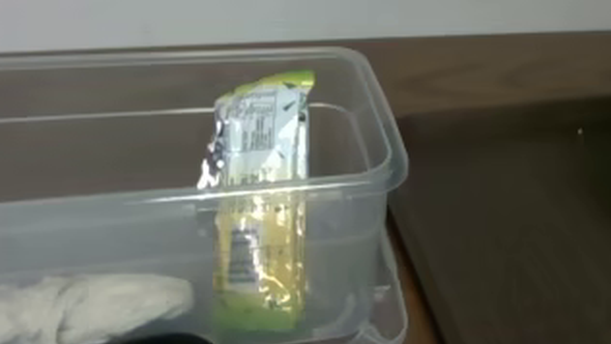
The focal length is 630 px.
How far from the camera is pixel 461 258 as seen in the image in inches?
13.64

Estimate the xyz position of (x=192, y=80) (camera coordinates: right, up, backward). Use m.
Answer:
(-0.059, 0.050, -0.349)

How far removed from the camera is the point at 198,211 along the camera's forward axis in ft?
0.812

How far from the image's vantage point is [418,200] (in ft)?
1.286

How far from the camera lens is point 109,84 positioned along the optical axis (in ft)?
1.142

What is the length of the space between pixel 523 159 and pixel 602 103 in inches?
4.07

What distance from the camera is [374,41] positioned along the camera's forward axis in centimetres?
60.7

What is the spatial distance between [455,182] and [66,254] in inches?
9.53

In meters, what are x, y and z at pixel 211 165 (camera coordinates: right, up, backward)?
(-0.045, 0.004, -0.322)

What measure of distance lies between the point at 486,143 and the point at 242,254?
0.796 feet

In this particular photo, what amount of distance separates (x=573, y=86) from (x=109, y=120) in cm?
37.8

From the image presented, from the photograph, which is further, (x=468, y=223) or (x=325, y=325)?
(x=468, y=223)

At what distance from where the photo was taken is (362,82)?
0.312 metres

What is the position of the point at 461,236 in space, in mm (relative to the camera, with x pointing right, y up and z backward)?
(92, -38, -362)

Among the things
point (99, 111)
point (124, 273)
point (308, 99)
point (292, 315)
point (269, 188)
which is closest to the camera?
point (269, 188)

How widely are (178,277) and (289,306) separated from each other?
0.161 ft

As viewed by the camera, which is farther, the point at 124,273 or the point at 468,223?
the point at 468,223

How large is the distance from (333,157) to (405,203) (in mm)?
63

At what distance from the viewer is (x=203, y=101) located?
0.357 metres

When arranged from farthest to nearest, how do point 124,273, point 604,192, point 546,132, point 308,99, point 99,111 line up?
point 546,132 > point 604,192 > point 99,111 > point 308,99 > point 124,273

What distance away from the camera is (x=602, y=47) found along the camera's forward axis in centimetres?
58.7

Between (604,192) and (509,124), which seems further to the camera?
(509,124)

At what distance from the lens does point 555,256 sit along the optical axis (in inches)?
13.53
